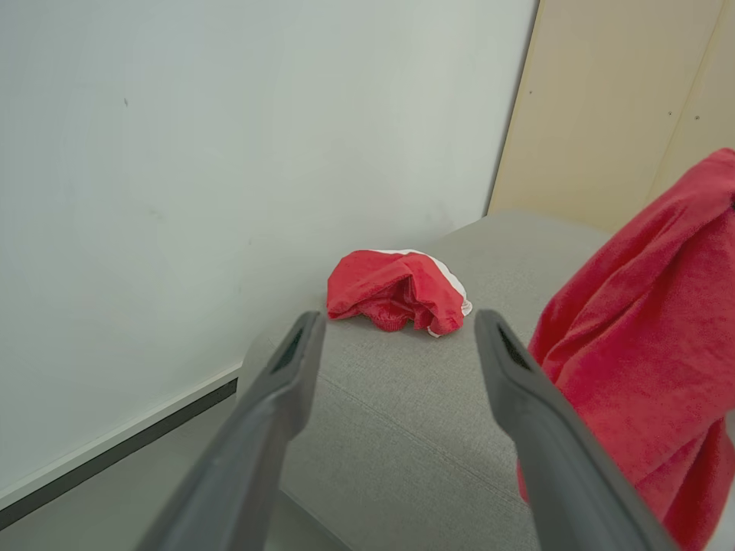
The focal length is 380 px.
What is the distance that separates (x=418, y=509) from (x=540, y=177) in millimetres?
1390

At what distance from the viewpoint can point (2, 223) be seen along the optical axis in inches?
18.34

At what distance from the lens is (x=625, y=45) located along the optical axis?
1151 mm

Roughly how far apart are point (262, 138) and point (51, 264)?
15.24 inches

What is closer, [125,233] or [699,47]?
[125,233]

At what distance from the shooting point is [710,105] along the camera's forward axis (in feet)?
3.46

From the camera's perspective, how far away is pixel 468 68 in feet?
3.89

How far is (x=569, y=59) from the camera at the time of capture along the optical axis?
1270mm

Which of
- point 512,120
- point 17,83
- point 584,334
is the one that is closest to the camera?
point 584,334

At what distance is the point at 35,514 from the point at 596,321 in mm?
850

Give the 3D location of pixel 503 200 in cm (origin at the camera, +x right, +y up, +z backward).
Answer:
(58.1, 32.1, -156.8)

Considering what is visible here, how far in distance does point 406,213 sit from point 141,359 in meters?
0.83

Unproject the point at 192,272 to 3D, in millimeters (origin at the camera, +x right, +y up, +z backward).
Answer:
(-316, 6, -695)

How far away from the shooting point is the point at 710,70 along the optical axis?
3.378 feet

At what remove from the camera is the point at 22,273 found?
1.630 feet

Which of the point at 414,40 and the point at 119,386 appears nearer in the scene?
the point at 119,386

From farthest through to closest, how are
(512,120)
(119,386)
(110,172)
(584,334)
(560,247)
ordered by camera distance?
(512,120), (560,247), (119,386), (110,172), (584,334)

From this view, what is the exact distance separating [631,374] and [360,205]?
897 millimetres

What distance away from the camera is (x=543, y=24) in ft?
4.24

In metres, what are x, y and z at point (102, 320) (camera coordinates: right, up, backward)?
(-0.415, -0.071, -0.596)

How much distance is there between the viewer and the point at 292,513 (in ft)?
2.04

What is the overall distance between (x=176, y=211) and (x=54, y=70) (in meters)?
0.23
